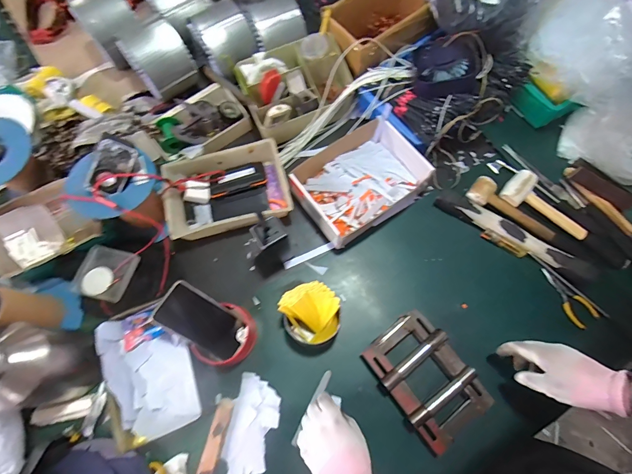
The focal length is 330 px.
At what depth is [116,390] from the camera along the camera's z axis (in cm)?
55.8

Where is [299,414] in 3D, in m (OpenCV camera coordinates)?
(-0.029, 0.315, 0.589)

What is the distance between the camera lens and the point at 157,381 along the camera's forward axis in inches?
21.88

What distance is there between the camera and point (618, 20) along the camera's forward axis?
613mm

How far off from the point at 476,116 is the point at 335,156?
29.9 cm

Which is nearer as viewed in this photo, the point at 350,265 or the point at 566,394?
the point at 566,394

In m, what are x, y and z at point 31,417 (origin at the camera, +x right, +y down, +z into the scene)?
(-0.497, 0.314, 0.579)

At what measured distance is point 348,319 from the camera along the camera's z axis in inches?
25.40

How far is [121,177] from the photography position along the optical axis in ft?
1.920

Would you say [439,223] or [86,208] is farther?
[439,223]

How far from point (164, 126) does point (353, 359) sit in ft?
2.113

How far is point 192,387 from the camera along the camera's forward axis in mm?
546

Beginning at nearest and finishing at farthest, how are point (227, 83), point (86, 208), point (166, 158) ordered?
point (86, 208)
point (227, 83)
point (166, 158)

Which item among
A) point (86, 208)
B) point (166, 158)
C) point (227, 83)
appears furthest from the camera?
point (166, 158)

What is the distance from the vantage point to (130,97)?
0.817 metres

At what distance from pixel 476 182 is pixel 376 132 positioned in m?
0.238

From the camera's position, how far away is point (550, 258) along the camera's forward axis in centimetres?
65.1

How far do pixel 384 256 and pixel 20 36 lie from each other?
3.774ft

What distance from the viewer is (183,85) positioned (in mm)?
841

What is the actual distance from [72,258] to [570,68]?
42.17 inches

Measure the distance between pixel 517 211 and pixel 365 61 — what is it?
453 mm

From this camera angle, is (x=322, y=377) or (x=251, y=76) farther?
(x=251, y=76)

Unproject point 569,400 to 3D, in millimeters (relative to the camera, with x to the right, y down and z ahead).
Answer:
(352, 227, 461)
